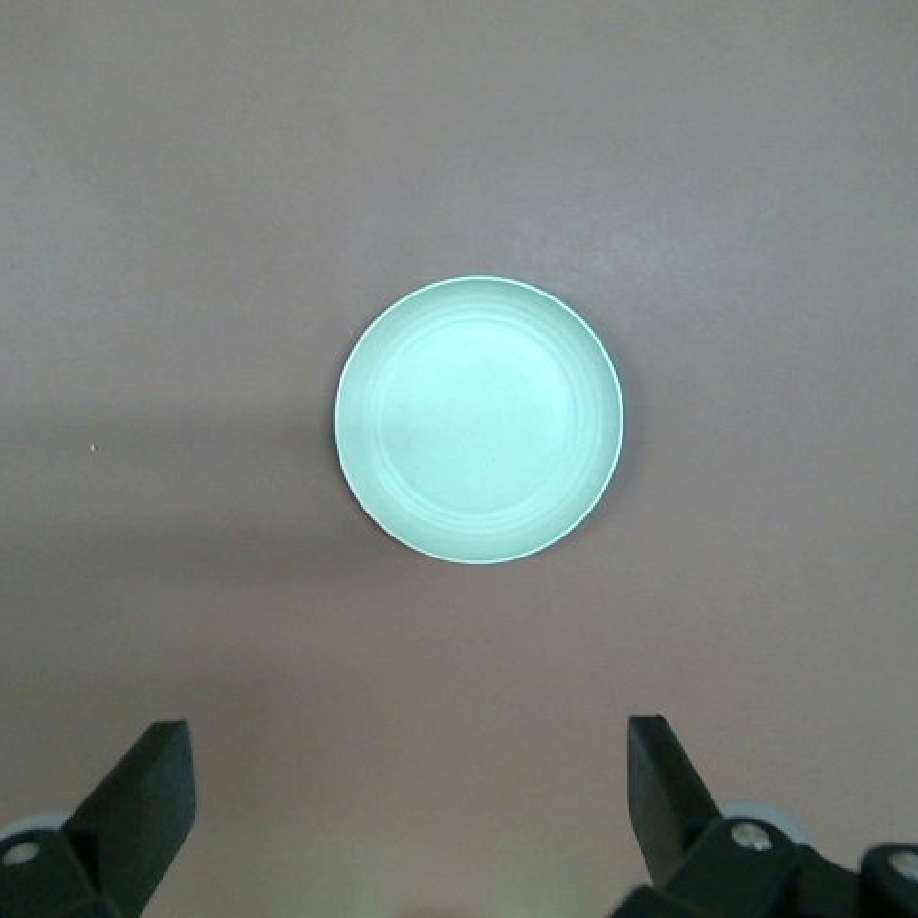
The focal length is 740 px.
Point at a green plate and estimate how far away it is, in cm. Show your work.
Position in the image: (479, 419)
Edges: (333, 419), (624, 419)
Apparent size = 624 - 333 = 291 px
Real size ≈ 22.7 cm
Depth = focal length · real size / apparent size = 740 · 22.7 / 291 = 57.7 cm
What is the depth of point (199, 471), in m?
0.604
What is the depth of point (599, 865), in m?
0.663
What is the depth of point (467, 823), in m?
0.657
